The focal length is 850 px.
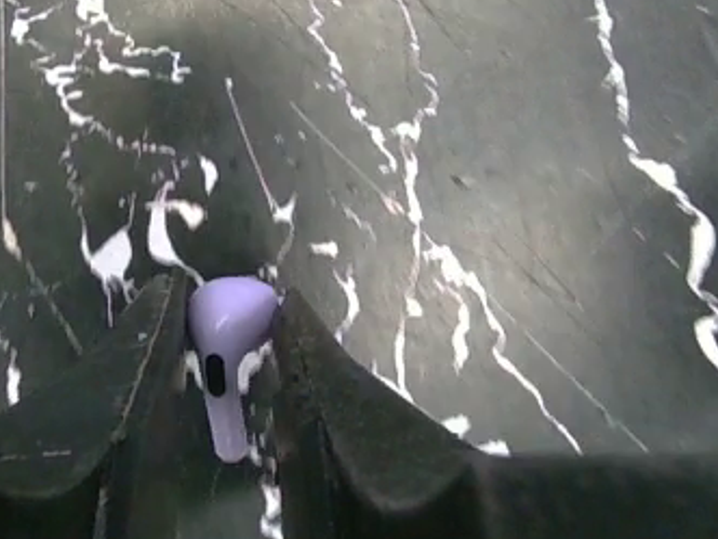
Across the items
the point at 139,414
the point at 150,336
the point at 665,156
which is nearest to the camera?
the point at 139,414

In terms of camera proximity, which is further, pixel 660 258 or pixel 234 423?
pixel 660 258

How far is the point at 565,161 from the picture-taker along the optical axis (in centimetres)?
16.7

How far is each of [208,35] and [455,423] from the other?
90 millimetres

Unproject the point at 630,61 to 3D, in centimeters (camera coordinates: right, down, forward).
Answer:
(5.1, -3.9, 16.5)

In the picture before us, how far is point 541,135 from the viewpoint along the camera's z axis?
6.51 inches

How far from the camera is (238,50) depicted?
0.152 metres

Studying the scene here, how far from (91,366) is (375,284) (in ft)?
0.246

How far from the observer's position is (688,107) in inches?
6.65

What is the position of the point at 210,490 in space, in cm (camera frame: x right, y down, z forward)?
(-3.0, 4.4, 17.1)

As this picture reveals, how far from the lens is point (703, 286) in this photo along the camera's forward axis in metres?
0.178

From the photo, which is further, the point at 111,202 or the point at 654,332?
the point at 654,332

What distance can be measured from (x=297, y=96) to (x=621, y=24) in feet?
0.204

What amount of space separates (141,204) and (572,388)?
0.092m

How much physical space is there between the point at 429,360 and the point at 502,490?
13.8cm

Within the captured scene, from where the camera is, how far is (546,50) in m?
0.162

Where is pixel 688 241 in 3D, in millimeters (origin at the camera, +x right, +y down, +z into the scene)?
(63, -6, 175)

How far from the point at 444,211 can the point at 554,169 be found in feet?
0.074

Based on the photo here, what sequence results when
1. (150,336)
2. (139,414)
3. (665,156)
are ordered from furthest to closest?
(665,156), (150,336), (139,414)

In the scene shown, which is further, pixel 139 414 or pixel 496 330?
pixel 496 330

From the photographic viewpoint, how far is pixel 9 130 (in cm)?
14.8

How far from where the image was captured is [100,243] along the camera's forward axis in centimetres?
15.6

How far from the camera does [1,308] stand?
0.511 ft
